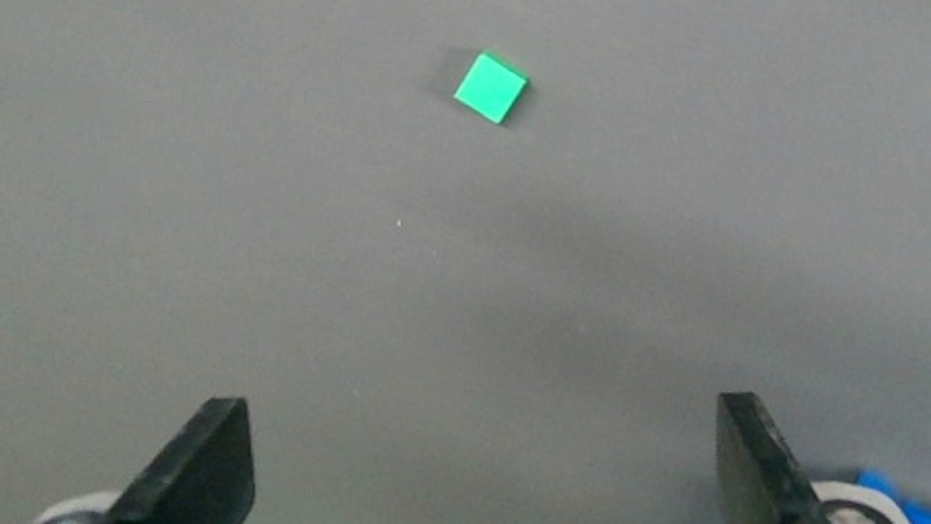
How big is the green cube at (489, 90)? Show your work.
Actual span ≈ 4.1 cm
Endpoints: (477, 112), (506, 63)
Span in pixels = √((506 − 477)² + (112 − 63)²) = 57 px
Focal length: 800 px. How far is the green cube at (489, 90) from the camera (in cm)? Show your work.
Distance = focal length × actual span ÷ span in pixels = 800 × 4.1 ÷ 57 = 57.5 cm
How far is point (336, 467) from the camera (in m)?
0.638
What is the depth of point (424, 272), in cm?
60.4
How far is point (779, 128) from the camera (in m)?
0.573
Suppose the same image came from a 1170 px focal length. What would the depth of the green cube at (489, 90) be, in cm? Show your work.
Distance = focal length × actual span ÷ span in pixels = 1170 × 4.1 ÷ 57 = 84.2 cm
